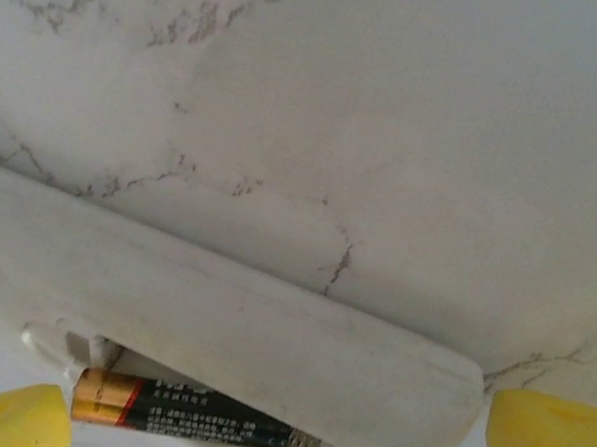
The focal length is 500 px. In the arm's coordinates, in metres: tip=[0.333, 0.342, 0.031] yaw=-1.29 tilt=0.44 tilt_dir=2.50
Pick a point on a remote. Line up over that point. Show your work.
Remote: at (201, 295)
Spot straight below the gripper: (279, 412)
Error right in the image ≈ -0.016 m
Error up in the image ≈ 0.021 m
Image right, in the arm's axes = (cos(yaw), sin(yaw)) = (cos(-1.29), sin(-1.29)) = (0.277, -0.961)
Image up, in the arm's axes = (-sin(yaw), cos(yaw)) = (0.961, 0.277)
Move = error right * image right + error up * image up = -0.016 * (0.277, -0.961) + 0.021 * (0.961, 0.277) = (0.016, 0.021) m
New position = tip + move = (0.333, 0.342) + (0.016, 0.021) = (0.349, 0.363) m
Distance to move = sqrt(0.016^2 + 0.021^2) = 0.026 m
Lined up already (within 0.02 m)? 0.026 >= 0.02, so no
